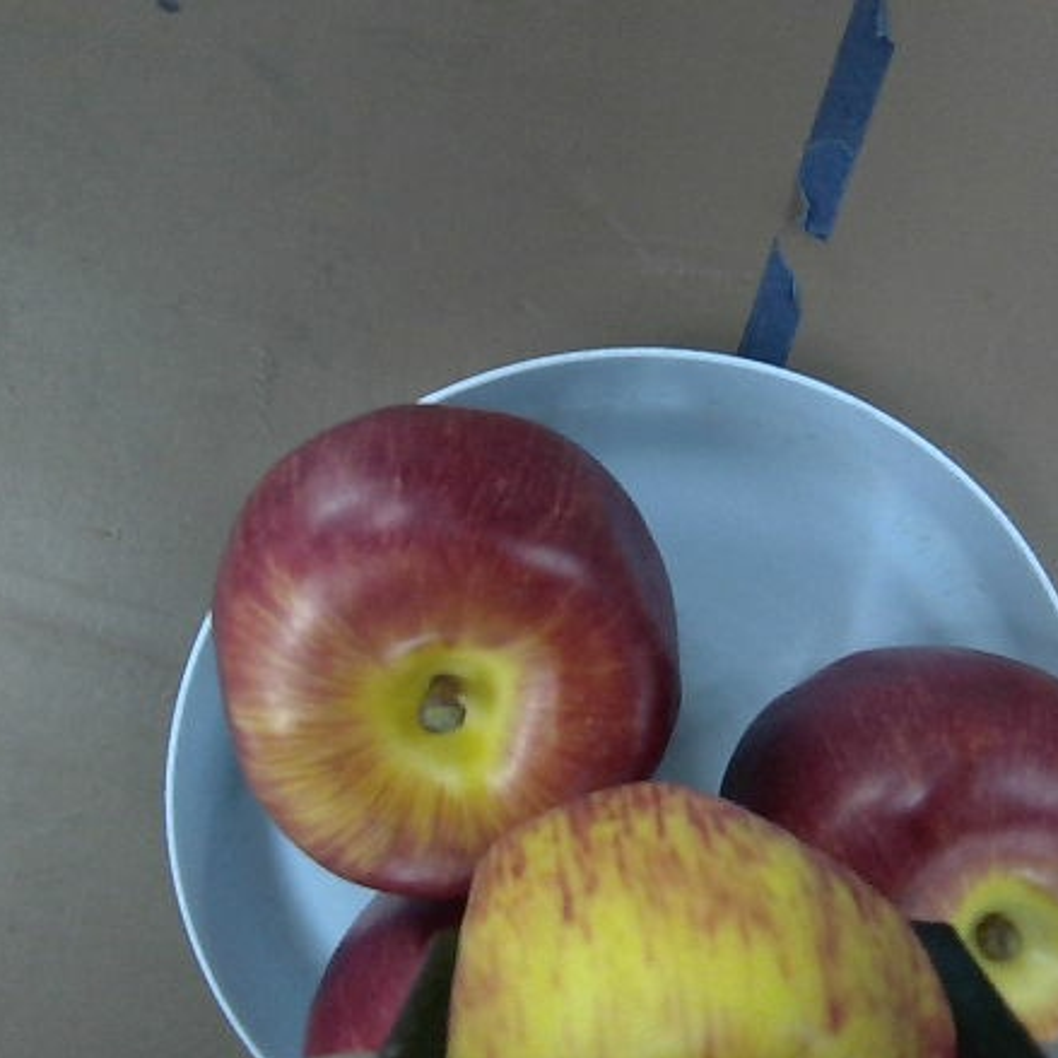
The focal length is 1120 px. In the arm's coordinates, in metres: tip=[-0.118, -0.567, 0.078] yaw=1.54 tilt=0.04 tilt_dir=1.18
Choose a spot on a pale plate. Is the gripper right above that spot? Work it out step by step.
Pale plate: at (895, 516)
Where the gripper would land: (652, 811)
Error right in the image ~ 0.046 m
Error up in the image ~ 0.062 m
Image right, in the arm's axes = (cos(yaw), sin(yaw)) = (cos(1.54), sin(1.54)) = (0.031, 1.000)
Image up, in the arm's axes = (-sin(yaw), cos(yaw)) = (-1.000, 0.031)
Move = error right * image right + error up * image up = 0.046 * (0.031, 1.000) + 0.062 * (-1.000, 0.031) = (-0.061, 0.048) m
Target = tip + move = (-0.118, -0.567) + (-0.061, 0.048) = (-0.179, -0.519) m
Length of the move = sqrt((-0.061)**2 + 0.048**2) = 0.078 m
Lined up (within 0.02 m)? 0.078 >= 0.02, so no
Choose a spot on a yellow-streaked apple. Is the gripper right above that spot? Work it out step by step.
Yellow-streaked apple: at (700, 989)
Where the gripper would land: (652, 811)
Error right in the image ~ -0.004 m
Error up in the image ~ 0.026 m (measured parallel to the ground, though from here the point appears below the landing spot)
Image right, in the arm's axes = (cos(yaw), sin(yaw)) = (cos(1.54), sin(1.54)) = (0.031, 1.000)
Image up, in the arm's axes = (-sin(yaw), cos(yaw)) = (-1.000, 0.031)
Move = error right * image right + error up * image up = -0.004 * (0.031, 1.000) + 0.026 * (-1.000, 0.031) = (-0.026, -0.003) m
Target = tip + move = (-0.118, -0.567) + (-0.026, -0.003) = (-0.144, -0.570) m
Length of the move = sqrt((-0.026)**2 + (-0.003)**2) = 0.026 m
Lined up (within 0.02 m)? 0.026 >= 0.02, so no
